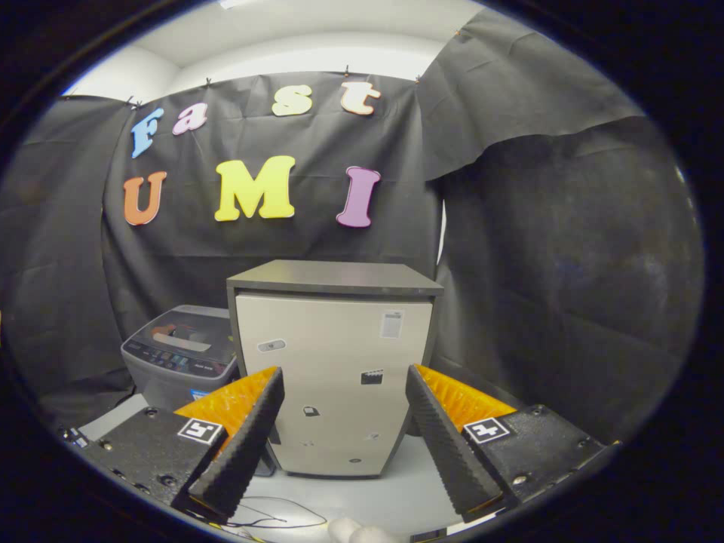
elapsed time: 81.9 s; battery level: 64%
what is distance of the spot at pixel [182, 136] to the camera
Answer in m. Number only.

0.804

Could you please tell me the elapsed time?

81.9 s

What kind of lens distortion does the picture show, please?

Wide-angle fisheye distortion with dark corners.

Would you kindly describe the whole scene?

A gripper with two dark and orange fingers faces a pale-fronted cabinet with a few stickers on it, and a grey washing machine stands to its left. Black fabric hangs around the space, with colourful letters spelling "Fast UMI" on it.

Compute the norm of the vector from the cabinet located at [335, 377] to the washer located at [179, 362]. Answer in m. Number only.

0.386

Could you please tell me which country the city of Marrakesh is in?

Morocco

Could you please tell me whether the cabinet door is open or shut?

The cabinet door is shut.

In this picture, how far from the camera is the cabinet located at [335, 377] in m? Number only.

0.456

